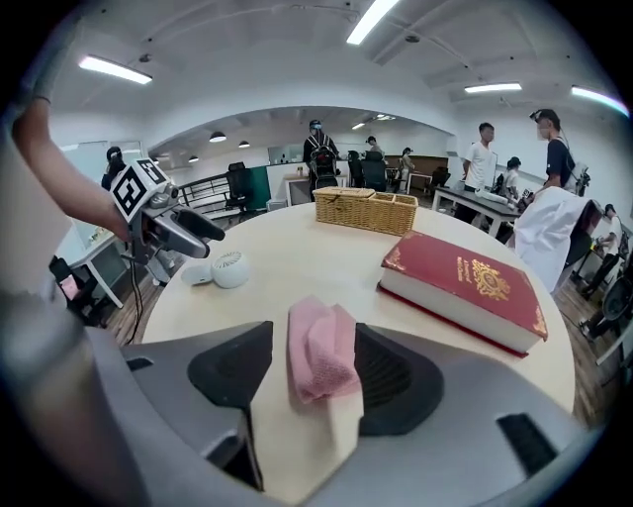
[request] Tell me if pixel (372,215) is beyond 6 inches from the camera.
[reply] yes
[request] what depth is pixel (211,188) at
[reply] 119.2 inches
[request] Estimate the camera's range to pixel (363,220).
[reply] 16.5 inches
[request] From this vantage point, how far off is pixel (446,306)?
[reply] 6.2 inches
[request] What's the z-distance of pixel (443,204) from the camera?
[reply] 131.1 inches
